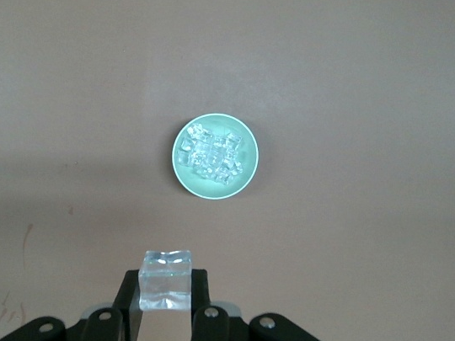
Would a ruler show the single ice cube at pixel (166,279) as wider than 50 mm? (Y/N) N.
